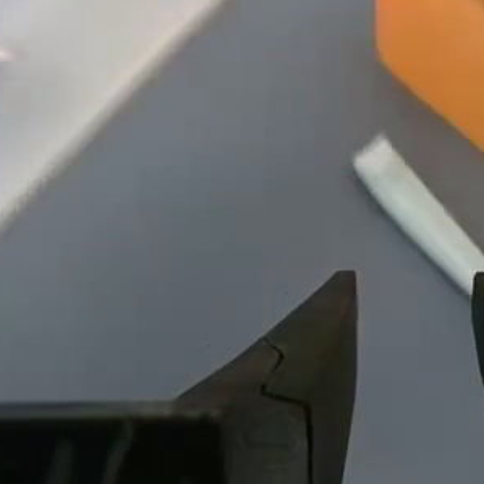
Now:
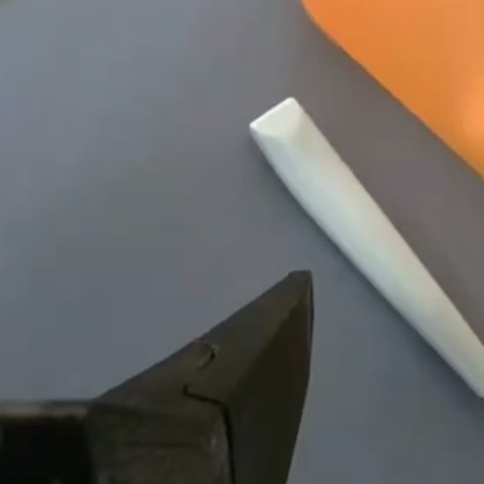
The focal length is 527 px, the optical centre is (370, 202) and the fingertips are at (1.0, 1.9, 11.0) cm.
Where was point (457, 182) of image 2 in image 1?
out of view
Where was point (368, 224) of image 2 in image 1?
[443, 232]
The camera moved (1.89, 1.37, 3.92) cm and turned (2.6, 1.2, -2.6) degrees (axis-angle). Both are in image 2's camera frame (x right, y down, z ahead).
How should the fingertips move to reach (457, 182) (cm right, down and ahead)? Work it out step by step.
Match in image 1: out of view, so can't triangulate
Depth by eye ≈ 14.3 cm
Right of the camera = (x − centre x) × depth ÷ focal length = (457 − 370) × 14.3 ÷ 527 = 2.4 cm
Down from the camera = (y − centre y) × depth ÷ focal length = (182 − 202) × 14.3 ÷ 527 = -0.5 cm
Offset = (right, down, depth) − fingertips = (2.4, -0.5, 14.3) − (1.0, 1.9, 11.0) = (1.4, -2.4, 3.3) cm
Would closing now pinch that exact spot? no
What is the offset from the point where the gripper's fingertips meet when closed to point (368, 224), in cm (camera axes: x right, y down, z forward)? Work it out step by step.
Match in image 1: (443, 232)
Lens distortion: small
Corrected for the turn = (443, 232) rotated by (-2.6, -1.2, 2.6) degrees = (430, 259)
Shift in x = 430 − 368 = 62 px
Pixels from centre = 430 − 370 = 60 px
Depth = (focal length × move right − pixels from centre × move ahead) ÷ shift = (527 × 1.89 − 60 × 3.92) ÷ 62 = (996.03 − 235.2) ÷ 62 = 760.83 ÷ 62 = 12.3 cm
Right of the camera = (x − centre x) × depth ÷ focal length = (368 − 370) × 12.3 ÷ 527 = 0.0 cm
Down from the camera = (y − centre y) × depth ÷ focal length = (224 − 202) × 12.3 ÷ 527 = 0.5 cm
Offset = (right, down, depth) − fingertips = (0.0, 0.5, 12.3) − (1.0, 1.9, 11.0) = (-1.0, -1.4, 1.3) cm
Would closing now pinch that exact spot? no
